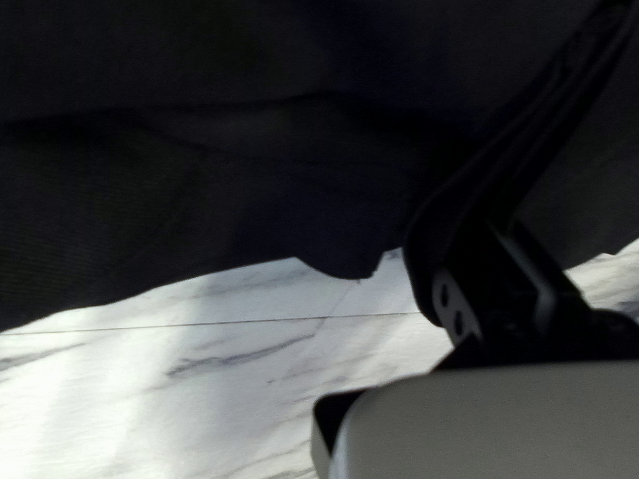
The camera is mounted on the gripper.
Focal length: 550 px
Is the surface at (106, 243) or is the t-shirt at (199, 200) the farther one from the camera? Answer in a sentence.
The t-shirt at (199, 200) is more distant.
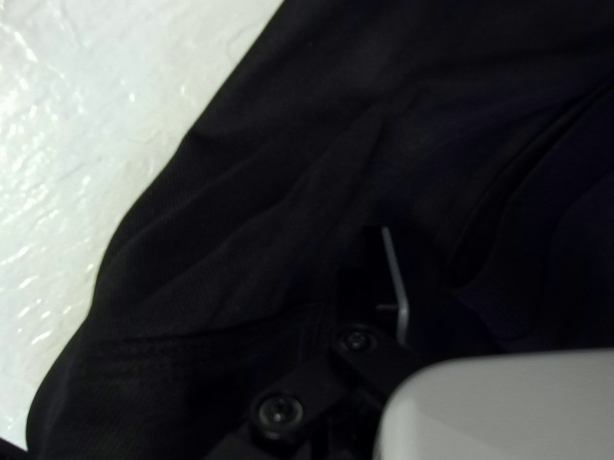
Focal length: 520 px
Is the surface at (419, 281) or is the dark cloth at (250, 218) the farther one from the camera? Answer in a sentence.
The surface at (419, 281) is more distant.
